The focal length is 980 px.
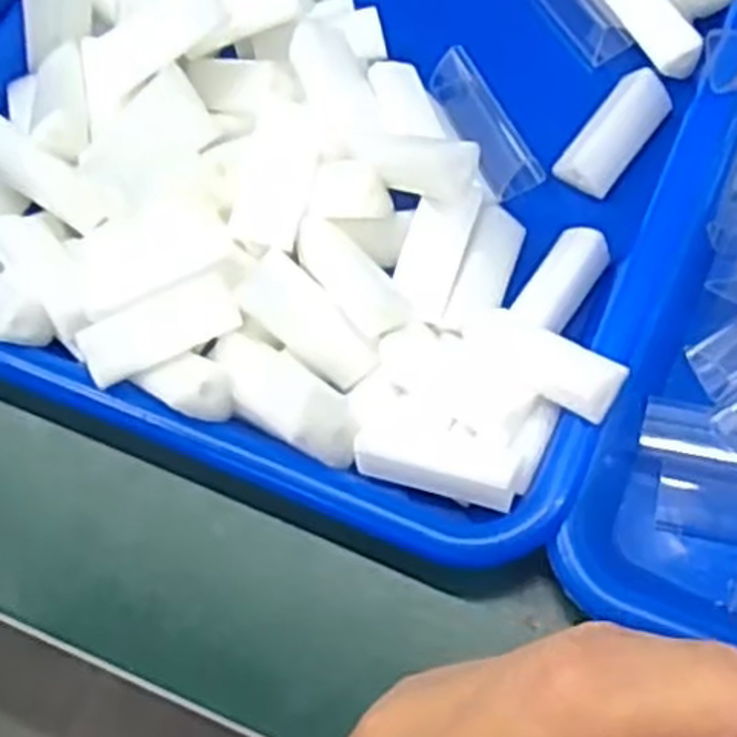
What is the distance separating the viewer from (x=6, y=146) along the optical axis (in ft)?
1.058

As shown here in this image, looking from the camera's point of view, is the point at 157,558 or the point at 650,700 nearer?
the point at 650,700

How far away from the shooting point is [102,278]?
1.016 feet

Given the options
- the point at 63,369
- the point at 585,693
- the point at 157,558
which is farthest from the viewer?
the point at 157,558

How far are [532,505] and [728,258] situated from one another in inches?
3.91

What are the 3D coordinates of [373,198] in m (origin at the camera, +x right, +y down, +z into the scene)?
(0.003, -0.053, 0.309)

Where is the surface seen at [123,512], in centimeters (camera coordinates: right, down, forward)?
(-16.3, 9.8, 69.7)

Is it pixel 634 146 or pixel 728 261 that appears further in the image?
pixel 634 146

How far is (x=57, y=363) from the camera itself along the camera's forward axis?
32.0 centimetres

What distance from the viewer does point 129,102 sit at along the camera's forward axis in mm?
335

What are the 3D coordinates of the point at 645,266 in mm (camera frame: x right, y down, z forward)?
(86, -32, 294)

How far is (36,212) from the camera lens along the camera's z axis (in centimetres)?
34.0

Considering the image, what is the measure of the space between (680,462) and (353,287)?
0.369 feet

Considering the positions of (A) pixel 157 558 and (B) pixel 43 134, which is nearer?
(B) pixel 43 134

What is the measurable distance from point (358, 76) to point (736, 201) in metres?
0.130

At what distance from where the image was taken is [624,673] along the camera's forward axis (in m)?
0.150

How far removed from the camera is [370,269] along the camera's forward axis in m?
0.307

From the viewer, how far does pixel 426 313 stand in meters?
0.304

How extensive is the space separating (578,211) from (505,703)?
208mm

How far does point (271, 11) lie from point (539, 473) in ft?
0.591

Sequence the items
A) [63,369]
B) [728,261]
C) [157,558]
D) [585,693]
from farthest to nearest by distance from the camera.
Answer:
[157,558]
[63,369]
[728,261]
[585,693]

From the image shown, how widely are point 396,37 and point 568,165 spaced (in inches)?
3.63

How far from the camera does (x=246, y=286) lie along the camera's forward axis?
0.302 meters
